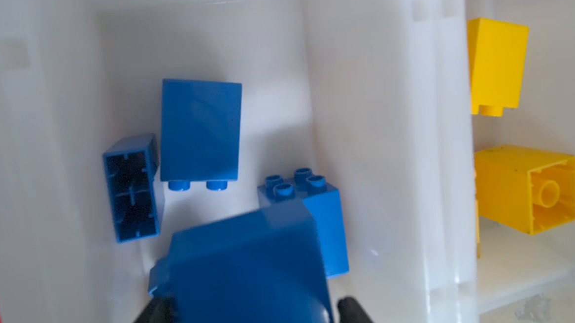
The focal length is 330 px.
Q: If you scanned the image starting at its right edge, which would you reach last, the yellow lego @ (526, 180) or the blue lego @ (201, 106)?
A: the blue lego
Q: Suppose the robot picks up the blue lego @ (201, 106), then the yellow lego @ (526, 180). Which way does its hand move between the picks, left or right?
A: right
